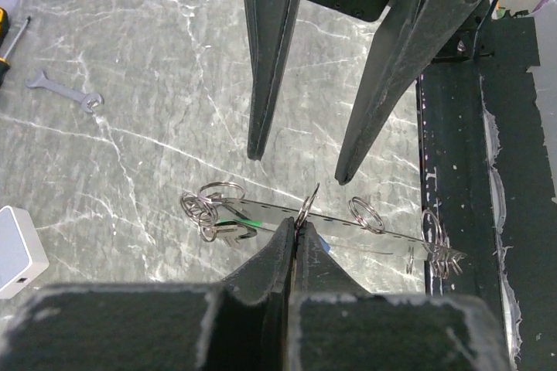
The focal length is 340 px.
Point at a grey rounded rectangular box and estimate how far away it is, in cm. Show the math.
Position in the image: (17, 260)
Endpoints: (17, 209), (17, 291)
Size in pixels = 291 - 209 = 82 px
Actual size ≈ 10.5 cm
Distance from the camera = focal length · actual size / size in pixels = 340 · 10.5 / 82 = 43.5 cm
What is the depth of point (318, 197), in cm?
36.3
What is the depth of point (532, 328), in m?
0.280
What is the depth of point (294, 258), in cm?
10.6
